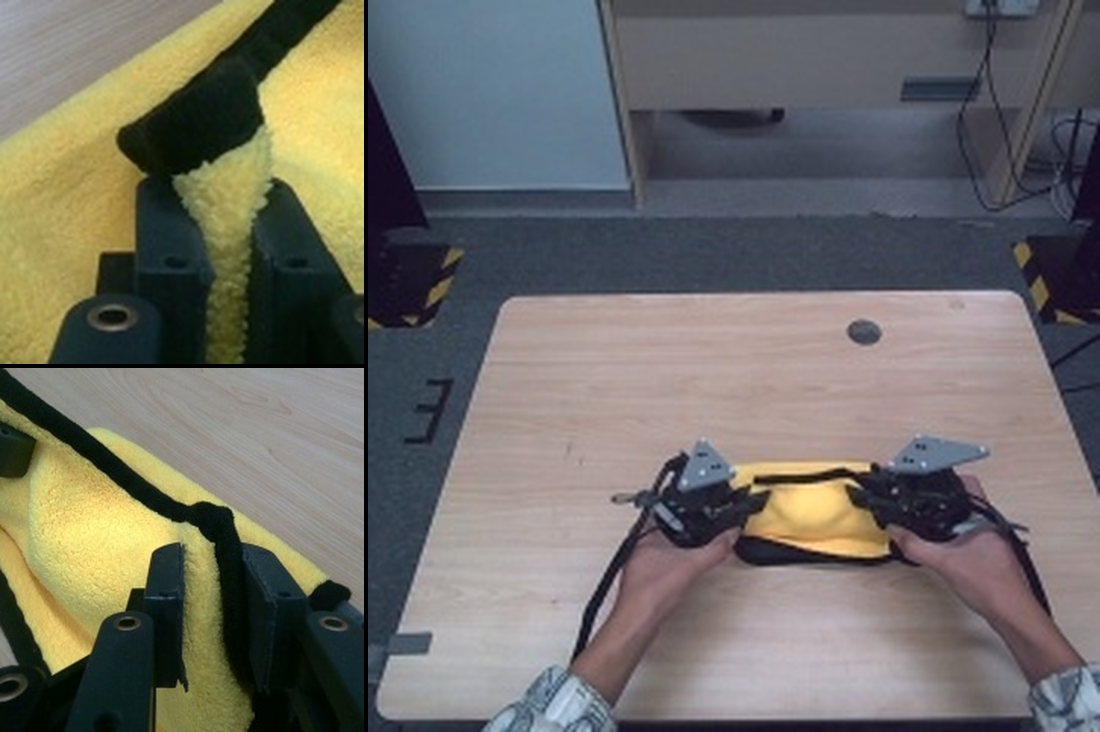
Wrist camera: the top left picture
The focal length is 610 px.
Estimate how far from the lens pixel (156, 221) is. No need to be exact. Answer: 89mm
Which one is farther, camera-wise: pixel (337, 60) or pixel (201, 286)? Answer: pixel (337, 60)
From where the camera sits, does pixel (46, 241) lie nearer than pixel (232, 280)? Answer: no
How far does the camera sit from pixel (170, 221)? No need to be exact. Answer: 90mm
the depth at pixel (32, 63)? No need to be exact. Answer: 213mm
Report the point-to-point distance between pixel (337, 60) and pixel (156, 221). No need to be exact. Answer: 85mm
